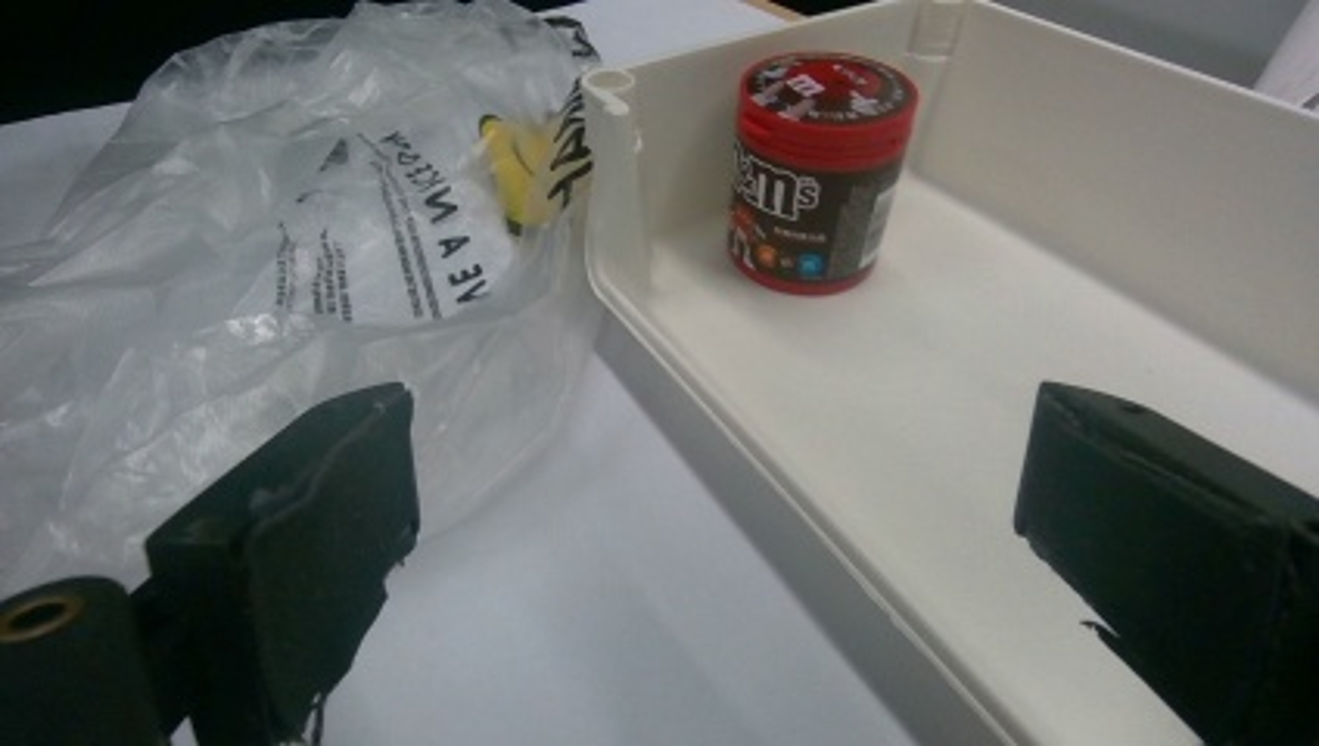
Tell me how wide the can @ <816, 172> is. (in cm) 5.7 centimeters.
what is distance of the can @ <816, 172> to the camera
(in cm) 23.5 centimeters.
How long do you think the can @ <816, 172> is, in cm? 9.1 centimeters.
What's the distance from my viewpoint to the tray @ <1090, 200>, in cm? 28.3 centimeters.
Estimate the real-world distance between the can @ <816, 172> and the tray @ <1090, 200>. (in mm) 136 millimeters.
